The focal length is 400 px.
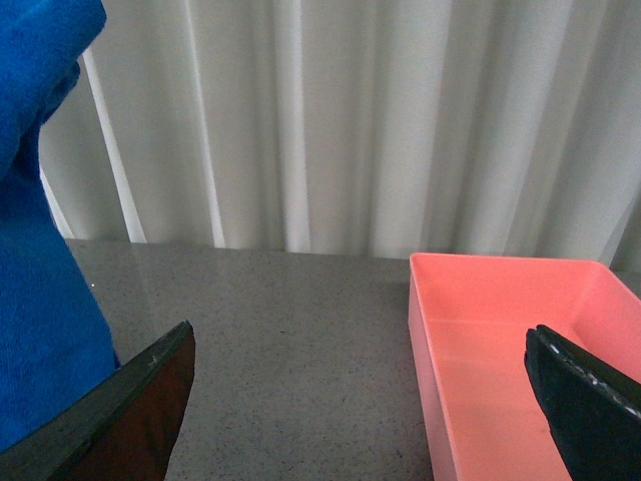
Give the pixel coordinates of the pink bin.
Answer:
[501,341]

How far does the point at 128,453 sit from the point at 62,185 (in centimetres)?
78.4

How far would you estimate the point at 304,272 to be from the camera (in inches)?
26.11

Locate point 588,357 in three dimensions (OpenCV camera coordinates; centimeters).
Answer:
(5.7, 2.4, 8.4)

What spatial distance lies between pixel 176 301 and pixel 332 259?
0.863 ft

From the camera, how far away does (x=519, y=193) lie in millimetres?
615

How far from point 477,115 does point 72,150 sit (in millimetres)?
682

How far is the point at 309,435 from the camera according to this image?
15.74 inches

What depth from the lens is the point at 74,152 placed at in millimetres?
698

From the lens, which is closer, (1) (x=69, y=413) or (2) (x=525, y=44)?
(1) (x=69, y=413)

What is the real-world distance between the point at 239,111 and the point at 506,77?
0.398 meters

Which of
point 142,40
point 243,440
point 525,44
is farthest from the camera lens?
point 142,40

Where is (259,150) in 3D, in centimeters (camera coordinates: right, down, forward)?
(-10.3, -16.1, 67.6)

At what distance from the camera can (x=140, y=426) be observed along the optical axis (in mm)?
76

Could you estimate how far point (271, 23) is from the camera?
0.569 meters

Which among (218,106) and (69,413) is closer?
(69,413)

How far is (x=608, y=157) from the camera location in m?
0.593

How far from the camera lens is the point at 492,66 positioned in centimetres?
56.9
